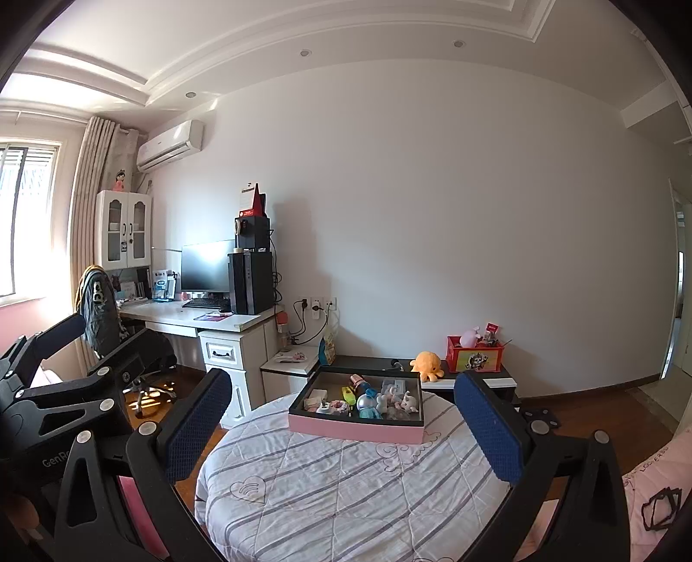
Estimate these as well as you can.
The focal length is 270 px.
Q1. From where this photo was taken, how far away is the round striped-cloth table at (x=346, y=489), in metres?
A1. 0.357 m

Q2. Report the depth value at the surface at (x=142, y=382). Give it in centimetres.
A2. 150.9 cm

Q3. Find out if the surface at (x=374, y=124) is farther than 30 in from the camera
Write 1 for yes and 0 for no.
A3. 1

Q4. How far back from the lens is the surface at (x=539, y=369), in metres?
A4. 1.489 m

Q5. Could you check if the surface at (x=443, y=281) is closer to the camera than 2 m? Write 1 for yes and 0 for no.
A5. 1

